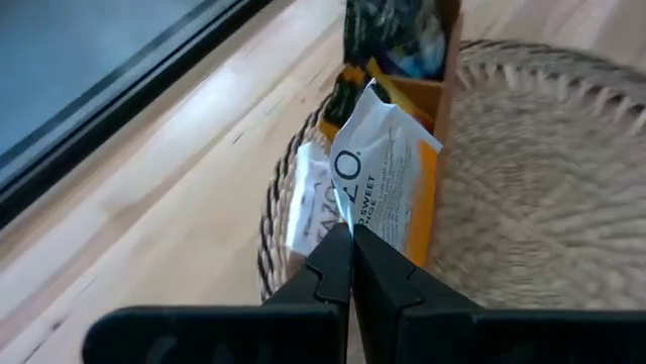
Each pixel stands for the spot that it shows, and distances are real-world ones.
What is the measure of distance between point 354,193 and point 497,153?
0.657 feet

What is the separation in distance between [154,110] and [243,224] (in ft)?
0.540

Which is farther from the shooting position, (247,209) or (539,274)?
(247,209)

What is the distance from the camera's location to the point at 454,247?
0.786 feet

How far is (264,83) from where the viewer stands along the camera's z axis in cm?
32.7

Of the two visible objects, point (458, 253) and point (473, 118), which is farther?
point (473, 118)

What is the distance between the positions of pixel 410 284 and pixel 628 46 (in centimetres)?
39.0

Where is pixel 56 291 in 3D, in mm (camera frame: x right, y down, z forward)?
(-217, 86, 260)

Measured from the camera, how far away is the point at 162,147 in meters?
0.310

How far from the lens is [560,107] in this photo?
0.279m

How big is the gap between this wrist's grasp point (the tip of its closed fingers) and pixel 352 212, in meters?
0.011

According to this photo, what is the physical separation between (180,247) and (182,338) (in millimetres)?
254

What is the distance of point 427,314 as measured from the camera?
51 mm

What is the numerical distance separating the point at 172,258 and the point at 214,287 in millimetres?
46

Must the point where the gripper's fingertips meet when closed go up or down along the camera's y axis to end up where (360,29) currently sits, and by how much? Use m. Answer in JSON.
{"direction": "up", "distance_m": 0.137}

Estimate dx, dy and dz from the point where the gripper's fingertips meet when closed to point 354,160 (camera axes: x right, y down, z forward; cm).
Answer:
(0.0, -2.8, 0.7)

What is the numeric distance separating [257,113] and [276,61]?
0.067 metres

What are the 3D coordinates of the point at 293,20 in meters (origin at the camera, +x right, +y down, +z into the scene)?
(-0.035, -0.181, 0.359)

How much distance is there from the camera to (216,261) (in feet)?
0.844

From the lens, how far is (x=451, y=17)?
27.3cm

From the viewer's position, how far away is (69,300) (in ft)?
0.840

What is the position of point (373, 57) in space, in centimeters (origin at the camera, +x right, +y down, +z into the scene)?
(3.7, -9.6, 24.6)

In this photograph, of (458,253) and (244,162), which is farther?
(244,162)

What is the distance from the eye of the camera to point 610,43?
12.18 inches

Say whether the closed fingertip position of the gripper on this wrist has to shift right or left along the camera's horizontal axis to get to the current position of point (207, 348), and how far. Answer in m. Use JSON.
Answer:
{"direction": "left", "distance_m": 0.023}
